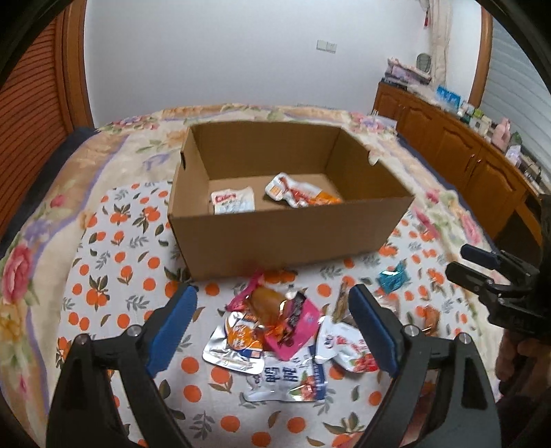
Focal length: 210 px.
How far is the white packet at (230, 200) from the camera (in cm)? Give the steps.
Actual size ≈ 7.8 cm
Endpoints: (211, 202), (254, 199)
Apparent size = √((254 - 211)² + (202 - 199)²) = 43 px
Distance = focal length · actual size / apparent size = 210 · 7.8 / 43 = 38.1 cm
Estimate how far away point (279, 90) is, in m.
1.455
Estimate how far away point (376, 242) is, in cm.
31.1
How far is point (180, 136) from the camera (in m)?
0.630
